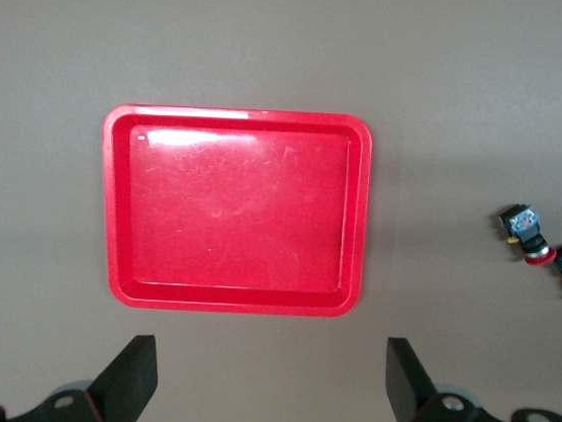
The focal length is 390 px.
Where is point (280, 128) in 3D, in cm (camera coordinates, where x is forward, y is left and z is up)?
(50.1, 0.0, 10.6)

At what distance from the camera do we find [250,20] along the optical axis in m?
0.486

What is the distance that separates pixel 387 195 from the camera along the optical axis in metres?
0.521

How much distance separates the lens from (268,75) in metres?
0.497

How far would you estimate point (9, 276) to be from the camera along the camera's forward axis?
1.824 ft

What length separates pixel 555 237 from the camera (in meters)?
0.526

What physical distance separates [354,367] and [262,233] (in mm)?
242

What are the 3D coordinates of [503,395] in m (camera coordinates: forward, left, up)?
(0.571, -0.336, -0.278)

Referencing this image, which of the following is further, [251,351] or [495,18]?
[251,351]

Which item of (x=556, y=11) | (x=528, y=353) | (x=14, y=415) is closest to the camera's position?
(x=556, y=11)

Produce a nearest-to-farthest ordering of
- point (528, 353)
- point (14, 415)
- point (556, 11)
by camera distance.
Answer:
1. point (556, 11)
2. point (528, 353)
3. point (14, 415)

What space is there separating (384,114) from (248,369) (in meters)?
0.406

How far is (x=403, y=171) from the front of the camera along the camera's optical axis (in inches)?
20.25

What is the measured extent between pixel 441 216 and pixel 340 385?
0.942ft

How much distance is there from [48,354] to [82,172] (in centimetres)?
27.5

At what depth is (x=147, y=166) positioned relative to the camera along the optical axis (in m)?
0.521

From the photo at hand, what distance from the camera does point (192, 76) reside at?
50.0 centimetres

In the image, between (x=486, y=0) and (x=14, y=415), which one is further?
(x=14, y=415)

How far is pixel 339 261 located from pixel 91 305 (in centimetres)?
35.5

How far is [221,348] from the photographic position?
0.568 meters

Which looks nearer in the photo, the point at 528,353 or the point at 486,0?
the point at 486,0

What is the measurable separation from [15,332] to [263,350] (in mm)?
356

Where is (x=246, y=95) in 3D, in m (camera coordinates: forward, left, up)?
(0.503, 0.044, 0.147)
